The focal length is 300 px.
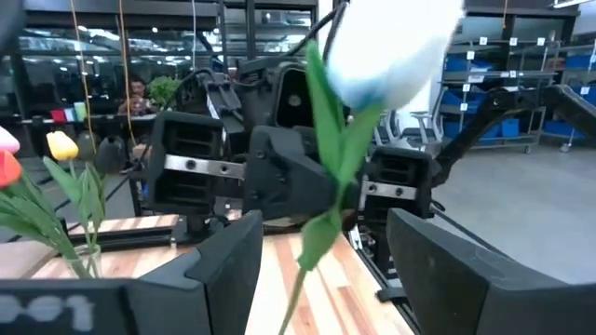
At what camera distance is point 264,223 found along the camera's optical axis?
18.3 centimetres

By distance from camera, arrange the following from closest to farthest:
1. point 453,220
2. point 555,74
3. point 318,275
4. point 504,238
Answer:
1. point 318,275
2. point 504,238
3. point 453,220
4. point 555,74

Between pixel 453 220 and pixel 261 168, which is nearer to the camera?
pixel 261 168

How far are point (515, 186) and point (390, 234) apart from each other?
4.367 metres

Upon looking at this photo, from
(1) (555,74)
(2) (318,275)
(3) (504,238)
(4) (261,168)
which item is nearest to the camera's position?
(4) (261,168)

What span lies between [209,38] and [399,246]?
463.8 cm

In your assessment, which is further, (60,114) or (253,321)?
(60,114)

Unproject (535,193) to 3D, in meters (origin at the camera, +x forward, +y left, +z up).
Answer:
(3.415, -2.702, -0.261)

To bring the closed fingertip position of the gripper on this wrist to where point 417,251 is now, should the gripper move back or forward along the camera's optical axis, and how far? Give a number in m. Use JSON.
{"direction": "back", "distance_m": 0.026}

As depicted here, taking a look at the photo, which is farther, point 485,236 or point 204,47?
point 204,47

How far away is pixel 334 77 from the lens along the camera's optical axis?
0.419 ft

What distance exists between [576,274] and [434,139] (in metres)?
2.157

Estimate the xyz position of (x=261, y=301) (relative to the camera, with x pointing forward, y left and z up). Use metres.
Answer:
(0.538, 0.069, -0.234)

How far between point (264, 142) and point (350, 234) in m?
0.599

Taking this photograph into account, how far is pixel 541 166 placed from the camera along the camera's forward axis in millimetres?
4388

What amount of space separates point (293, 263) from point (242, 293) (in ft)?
1.945

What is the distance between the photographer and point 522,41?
181.93 inches

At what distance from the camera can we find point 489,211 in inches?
117.48

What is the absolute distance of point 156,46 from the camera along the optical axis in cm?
398.0

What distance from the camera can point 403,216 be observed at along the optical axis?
9.8 centimetres

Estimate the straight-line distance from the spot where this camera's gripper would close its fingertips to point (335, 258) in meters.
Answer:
0.590

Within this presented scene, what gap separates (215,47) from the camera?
4.191 m

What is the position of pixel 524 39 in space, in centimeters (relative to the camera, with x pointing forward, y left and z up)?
(462.3, -348.7, 203.0)

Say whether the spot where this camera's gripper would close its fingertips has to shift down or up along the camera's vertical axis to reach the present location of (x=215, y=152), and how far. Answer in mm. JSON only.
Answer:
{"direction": "up", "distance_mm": 31}

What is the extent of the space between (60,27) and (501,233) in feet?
17.576

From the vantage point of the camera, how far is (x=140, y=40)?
3.917 meters

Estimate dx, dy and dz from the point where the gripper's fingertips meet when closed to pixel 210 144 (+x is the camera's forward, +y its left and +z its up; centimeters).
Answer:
(8.7, 6.8, 3.6)
